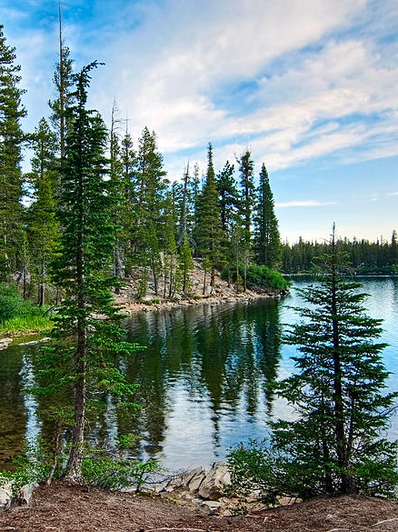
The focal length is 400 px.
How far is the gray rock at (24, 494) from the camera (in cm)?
485.5
